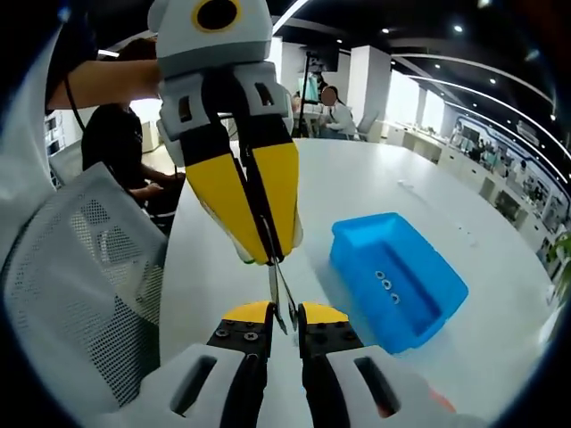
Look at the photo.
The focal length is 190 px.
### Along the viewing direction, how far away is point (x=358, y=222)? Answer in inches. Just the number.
9

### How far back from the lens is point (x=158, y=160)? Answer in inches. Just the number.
104

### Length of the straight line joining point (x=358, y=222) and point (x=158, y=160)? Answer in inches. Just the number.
138

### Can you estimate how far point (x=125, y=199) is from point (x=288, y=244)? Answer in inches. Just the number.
10

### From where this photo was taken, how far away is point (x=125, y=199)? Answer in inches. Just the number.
7

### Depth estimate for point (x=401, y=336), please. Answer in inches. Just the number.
5

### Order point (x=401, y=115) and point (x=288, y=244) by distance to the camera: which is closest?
point (x=288, y=244)

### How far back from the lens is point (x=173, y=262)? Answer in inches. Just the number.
9

